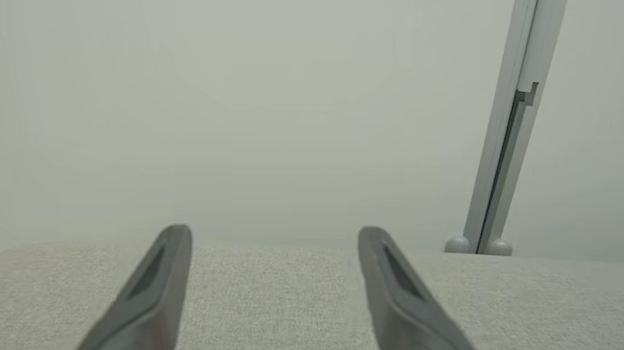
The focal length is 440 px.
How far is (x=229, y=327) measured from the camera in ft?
1.055

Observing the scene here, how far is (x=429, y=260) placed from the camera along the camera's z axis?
1.485 feet

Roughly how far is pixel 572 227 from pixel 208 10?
2.284 ft

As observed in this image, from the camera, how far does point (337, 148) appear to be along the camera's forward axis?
730 millimetres

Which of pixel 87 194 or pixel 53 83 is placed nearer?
pixel 53 83

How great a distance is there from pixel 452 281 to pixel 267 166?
41.2 cm

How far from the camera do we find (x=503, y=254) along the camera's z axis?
78.8cm

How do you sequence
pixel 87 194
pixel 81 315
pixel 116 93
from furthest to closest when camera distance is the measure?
pixel 87 194 > pixel 116 93 > pixel 81 315

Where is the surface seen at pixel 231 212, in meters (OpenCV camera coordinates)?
(-0.141, 0.066, 0.777)

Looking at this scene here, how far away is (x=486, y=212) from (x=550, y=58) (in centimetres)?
26.3

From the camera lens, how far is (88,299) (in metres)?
0.351

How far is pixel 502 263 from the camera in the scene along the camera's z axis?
45.4 cm

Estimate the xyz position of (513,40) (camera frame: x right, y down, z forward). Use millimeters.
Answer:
(295, -197, 670)

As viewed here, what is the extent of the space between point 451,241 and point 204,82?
0.498 m

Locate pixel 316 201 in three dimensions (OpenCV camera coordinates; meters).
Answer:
(0.009, 0.046, 0.765)

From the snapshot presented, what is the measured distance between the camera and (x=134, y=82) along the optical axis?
0.701 m

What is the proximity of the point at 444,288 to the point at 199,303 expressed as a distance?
214 millimetres

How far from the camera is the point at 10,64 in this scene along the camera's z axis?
2.280ft

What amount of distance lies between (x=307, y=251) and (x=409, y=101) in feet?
1.128

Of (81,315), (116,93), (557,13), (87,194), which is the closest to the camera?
(81,315)

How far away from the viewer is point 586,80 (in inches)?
26.88

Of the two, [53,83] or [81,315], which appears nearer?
[81,315]

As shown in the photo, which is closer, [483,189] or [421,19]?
[421,19]
